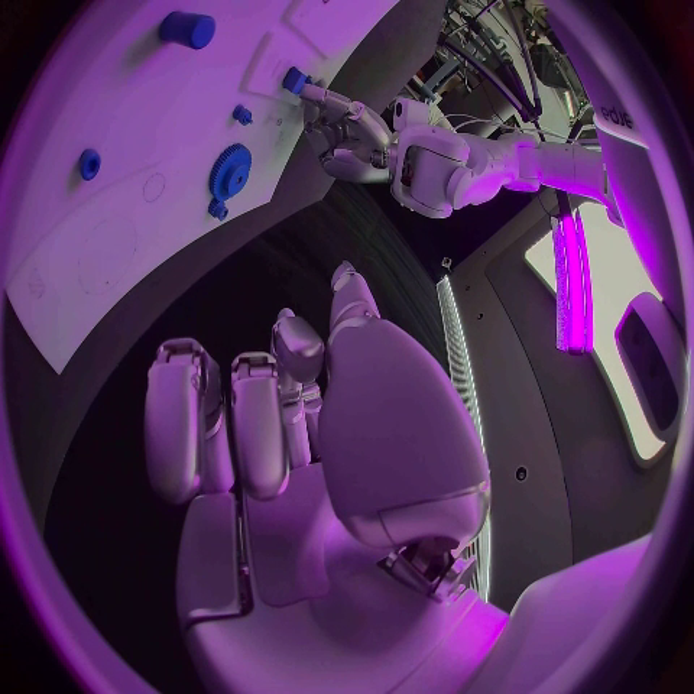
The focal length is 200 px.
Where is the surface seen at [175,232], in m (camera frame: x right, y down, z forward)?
(-0.192, -0.107, 0.163)

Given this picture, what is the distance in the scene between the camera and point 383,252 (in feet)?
6.049

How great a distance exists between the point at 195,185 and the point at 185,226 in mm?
47

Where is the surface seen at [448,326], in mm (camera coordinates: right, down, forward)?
(1386, -218, 2298)

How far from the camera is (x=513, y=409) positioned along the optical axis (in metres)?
1.210

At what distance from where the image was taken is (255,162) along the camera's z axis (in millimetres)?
212

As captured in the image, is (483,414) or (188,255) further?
(483,414)

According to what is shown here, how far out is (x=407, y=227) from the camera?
2548 millimetres

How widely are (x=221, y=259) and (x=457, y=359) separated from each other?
2.232 m

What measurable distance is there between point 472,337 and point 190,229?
239.2cm

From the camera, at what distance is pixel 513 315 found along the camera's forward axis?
154.9 cm

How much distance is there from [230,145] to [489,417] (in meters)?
1.975

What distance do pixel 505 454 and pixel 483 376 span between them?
0.658m

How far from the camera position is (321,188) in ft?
2.004

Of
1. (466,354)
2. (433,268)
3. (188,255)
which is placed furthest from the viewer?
(433,268)

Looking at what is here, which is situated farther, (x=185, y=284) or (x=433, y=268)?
(x=433, y=268)

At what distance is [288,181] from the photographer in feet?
1.191

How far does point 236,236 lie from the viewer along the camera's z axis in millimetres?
334

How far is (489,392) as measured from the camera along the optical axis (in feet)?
4.822

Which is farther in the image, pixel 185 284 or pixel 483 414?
pixel 483 414

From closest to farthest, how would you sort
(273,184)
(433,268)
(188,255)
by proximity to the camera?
(188,255) → (273,184) → (433,268)

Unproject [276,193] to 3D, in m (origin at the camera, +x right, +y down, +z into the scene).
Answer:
(-0.139, -0.265, 0.357)

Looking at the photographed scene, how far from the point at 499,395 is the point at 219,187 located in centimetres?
200.9
